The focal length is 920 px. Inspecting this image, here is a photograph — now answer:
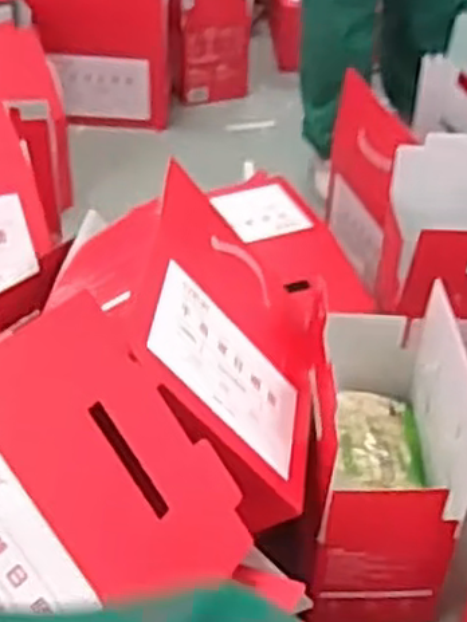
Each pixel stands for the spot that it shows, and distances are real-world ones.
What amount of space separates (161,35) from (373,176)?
0.788 metres

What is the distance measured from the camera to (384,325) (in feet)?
4.453

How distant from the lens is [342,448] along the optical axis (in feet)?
4.018

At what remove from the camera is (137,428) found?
842 mm

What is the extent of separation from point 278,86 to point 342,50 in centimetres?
60.8

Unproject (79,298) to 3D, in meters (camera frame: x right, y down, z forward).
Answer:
(-0.147, -0.011, 0.888)

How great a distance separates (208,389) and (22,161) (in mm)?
482

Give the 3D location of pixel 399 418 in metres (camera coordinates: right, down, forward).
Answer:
(0.236, 0.154, 1.300)

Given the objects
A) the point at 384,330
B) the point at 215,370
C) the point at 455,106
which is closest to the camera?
the point at 215,370

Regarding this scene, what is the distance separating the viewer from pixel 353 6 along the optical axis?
1879 millimetres

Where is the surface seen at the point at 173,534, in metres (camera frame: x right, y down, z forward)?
(-0.054, 0.203, 0.823)

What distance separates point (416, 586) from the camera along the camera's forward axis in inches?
45.88

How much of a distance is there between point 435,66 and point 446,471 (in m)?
0.922

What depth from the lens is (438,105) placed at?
5.890 ft

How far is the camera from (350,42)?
6.269 ft

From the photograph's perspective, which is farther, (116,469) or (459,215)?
(459,215)

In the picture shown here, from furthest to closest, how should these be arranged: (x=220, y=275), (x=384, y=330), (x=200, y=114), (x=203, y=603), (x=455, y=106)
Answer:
(x=200, y=114), (x=455, y=106), (x=384, y=330), (x=220, y=275), (x=203, y=603)

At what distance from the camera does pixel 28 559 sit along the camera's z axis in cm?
69.1

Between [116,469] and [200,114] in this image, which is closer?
[116,469]

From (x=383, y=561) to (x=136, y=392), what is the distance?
45.8cm

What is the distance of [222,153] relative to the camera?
229.2cm

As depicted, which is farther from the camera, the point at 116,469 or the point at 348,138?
the point at 348,138

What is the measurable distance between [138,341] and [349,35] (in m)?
1.198
